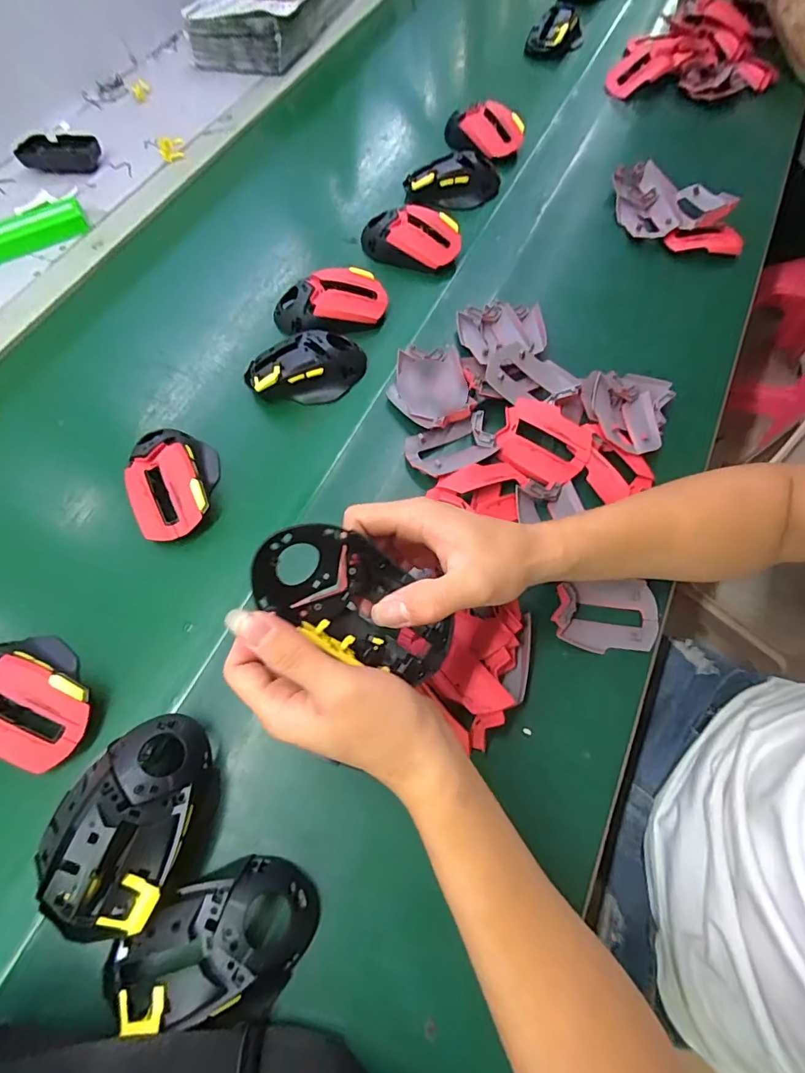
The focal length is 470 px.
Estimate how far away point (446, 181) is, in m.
0.572
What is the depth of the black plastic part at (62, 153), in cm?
64.3
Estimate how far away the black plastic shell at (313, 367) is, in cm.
46.4
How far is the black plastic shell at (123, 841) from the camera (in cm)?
29.4
